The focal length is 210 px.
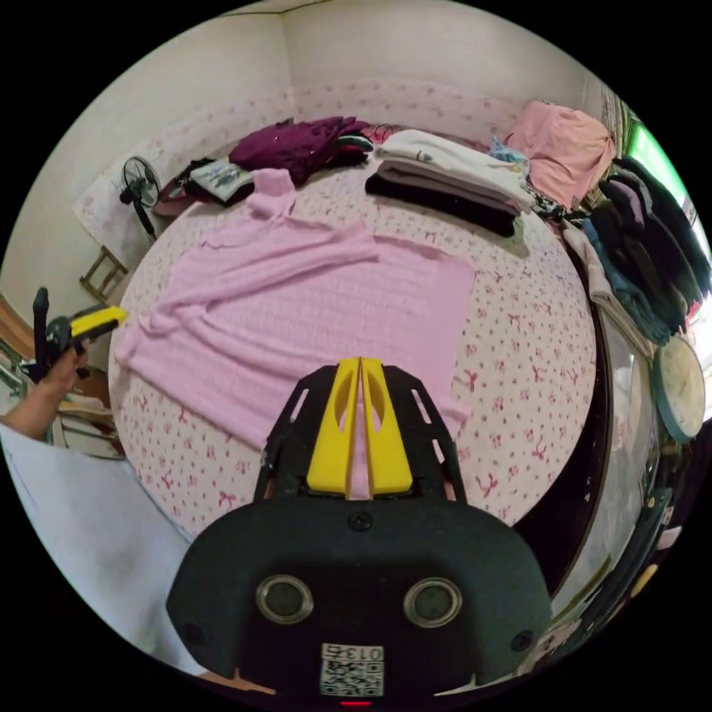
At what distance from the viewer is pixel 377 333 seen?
0.288 meters

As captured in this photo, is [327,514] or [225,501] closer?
[327,514]

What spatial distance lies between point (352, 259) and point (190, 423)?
38.6 cm

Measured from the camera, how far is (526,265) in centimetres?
34.8

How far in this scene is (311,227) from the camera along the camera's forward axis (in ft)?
1.244

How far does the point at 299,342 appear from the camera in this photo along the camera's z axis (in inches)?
11.22

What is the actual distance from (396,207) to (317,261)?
268 millimetres

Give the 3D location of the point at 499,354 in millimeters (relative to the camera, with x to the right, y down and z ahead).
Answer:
(217, -11, 275)

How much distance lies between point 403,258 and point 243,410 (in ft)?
1.156

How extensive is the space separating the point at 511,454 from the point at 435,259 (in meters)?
0.341

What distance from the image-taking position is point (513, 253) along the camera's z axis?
0.361 meters

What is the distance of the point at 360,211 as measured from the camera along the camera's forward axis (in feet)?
1.371

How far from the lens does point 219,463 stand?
9.18 inches

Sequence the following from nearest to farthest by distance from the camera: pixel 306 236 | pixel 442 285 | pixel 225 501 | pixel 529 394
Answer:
pixel 225 501
pixel 529 394
pixel 442 285
pixel 306 236

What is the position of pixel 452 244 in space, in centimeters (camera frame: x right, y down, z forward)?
(19.8, -24.4, 36.6)

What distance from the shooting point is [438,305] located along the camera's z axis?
30.4 centimetres

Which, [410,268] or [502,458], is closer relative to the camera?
[502,458]

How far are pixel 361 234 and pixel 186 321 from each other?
0.370 metres

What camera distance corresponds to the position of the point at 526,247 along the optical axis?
373 millimetres

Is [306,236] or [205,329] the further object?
[306,236]

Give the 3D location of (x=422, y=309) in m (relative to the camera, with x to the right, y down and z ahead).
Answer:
(0.098, -0.080, 0.301)

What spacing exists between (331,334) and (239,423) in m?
0.173

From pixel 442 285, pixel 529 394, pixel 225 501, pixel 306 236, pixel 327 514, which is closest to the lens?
pixel 327 514
